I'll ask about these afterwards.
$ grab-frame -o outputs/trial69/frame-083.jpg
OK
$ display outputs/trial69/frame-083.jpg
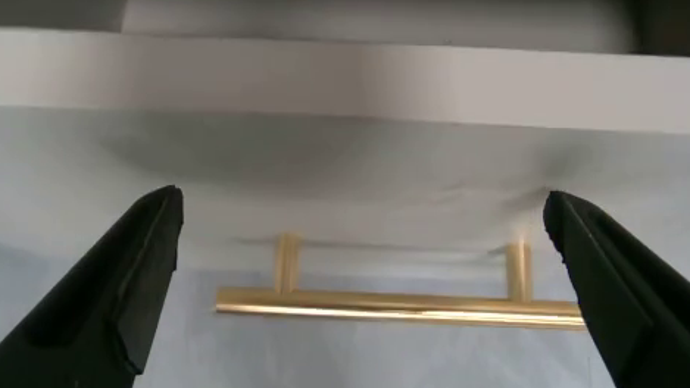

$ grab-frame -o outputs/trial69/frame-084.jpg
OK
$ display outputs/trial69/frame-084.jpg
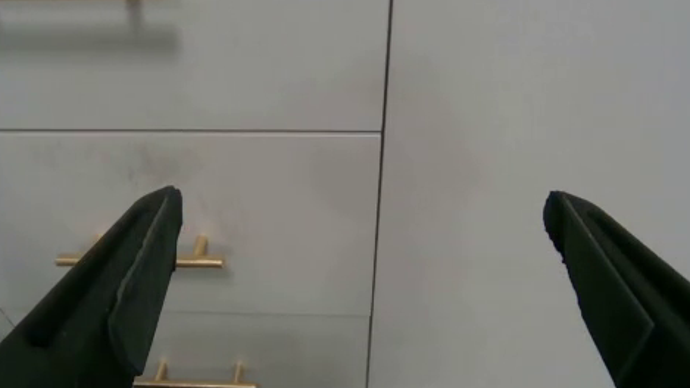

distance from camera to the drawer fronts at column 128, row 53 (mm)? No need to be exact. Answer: About 305 mm.
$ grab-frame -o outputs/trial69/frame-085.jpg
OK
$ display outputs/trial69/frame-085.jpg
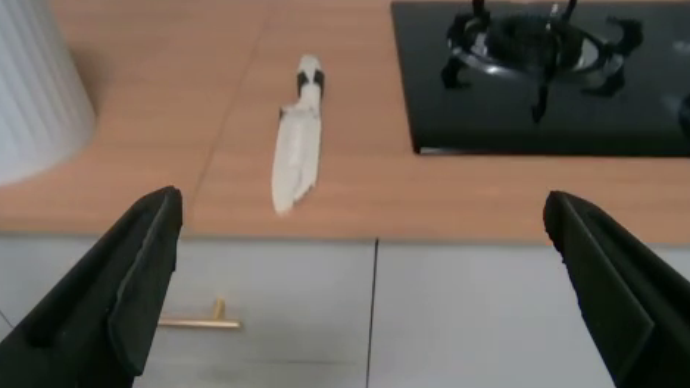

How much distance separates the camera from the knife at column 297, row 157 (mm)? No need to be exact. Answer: About 425 mm.
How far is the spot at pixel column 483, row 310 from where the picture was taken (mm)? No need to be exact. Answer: About 503 mm.
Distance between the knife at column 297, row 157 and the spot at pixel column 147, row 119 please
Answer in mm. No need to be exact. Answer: About 186 mm.
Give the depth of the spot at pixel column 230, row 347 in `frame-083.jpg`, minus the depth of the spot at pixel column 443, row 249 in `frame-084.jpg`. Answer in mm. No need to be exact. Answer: 179 mm.
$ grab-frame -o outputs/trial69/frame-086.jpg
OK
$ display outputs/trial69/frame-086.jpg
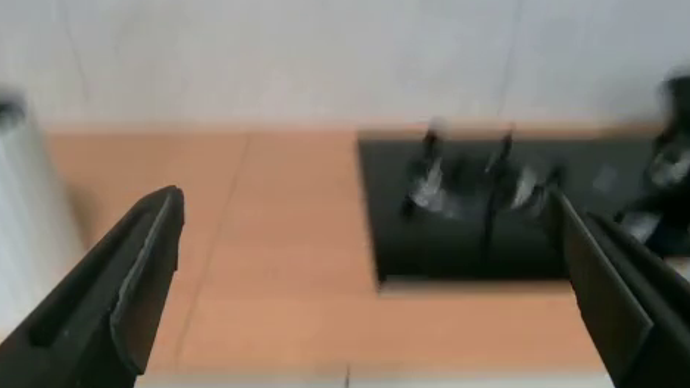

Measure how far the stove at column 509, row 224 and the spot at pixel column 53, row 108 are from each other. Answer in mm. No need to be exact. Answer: About 850 mm.
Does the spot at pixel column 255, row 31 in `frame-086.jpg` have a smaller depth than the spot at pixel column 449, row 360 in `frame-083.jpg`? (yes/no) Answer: No.
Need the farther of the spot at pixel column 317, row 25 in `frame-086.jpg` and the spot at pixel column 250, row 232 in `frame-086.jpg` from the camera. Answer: The spot at pixel column 317, row 25 in `frame-086.jpg`.
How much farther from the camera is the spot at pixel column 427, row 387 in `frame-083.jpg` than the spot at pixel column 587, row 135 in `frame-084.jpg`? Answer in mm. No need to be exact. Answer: 251 mm.
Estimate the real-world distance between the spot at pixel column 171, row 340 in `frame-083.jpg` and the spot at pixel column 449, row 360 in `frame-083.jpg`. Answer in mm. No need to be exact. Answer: About 366 mm.
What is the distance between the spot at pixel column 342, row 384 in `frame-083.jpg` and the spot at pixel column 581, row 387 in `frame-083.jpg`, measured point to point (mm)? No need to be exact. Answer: About 306 mm.
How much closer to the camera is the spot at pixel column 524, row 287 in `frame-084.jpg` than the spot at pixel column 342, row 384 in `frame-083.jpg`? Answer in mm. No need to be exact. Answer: 124 mm.
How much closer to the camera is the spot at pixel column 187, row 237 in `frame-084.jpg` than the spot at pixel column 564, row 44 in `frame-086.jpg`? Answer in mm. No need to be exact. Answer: 473 mm.
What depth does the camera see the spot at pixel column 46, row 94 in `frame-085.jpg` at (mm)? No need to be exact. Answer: About 421 mm.
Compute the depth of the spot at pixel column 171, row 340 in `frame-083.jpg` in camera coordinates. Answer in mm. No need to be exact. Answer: About 622 mm.
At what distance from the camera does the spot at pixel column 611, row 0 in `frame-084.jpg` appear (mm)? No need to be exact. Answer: About 286 mm.
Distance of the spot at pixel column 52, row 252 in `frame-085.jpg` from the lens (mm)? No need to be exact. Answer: About 427 mm.
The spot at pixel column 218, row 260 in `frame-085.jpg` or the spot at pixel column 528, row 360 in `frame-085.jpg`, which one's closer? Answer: The spot at pixel column 218, row 260 in `frame-085.jpg`.
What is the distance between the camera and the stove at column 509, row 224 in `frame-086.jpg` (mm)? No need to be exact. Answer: About 617 mm.
